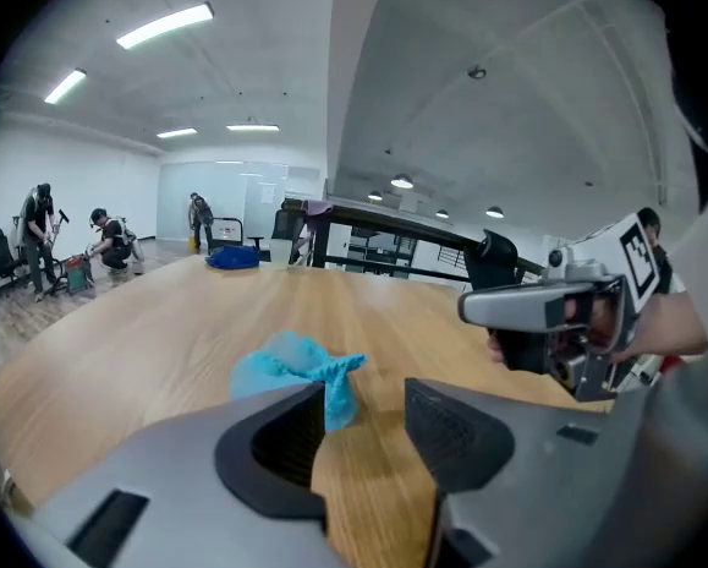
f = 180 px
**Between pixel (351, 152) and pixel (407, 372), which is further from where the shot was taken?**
Pixel (351, 152).

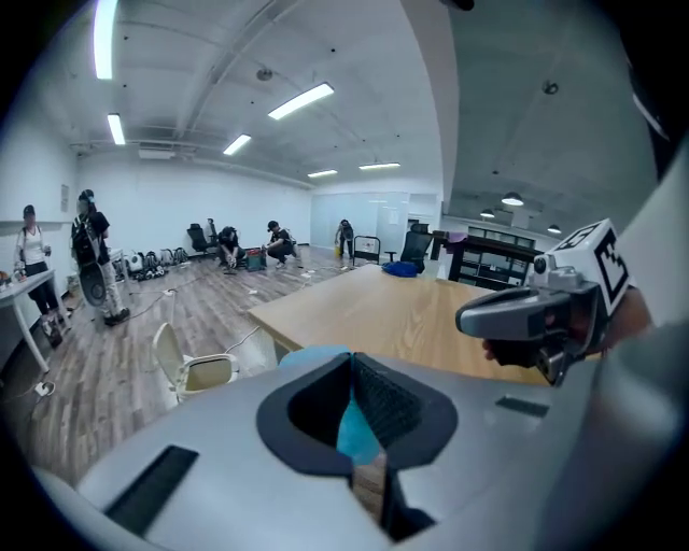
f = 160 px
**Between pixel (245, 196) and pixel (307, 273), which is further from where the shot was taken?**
Pixel (245, 196).

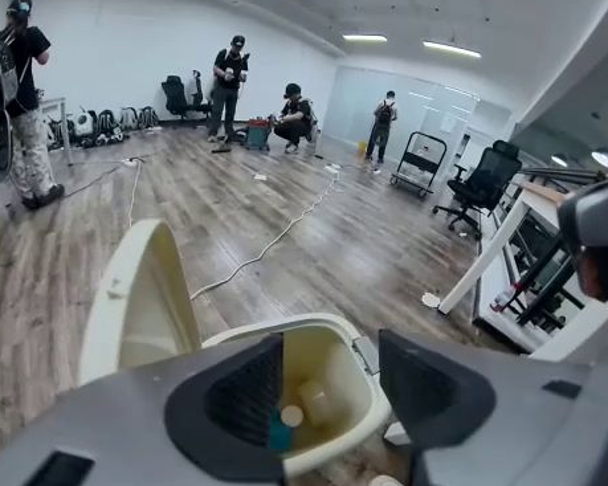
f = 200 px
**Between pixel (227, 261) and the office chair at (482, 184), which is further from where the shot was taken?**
The office chair at (482, 184).

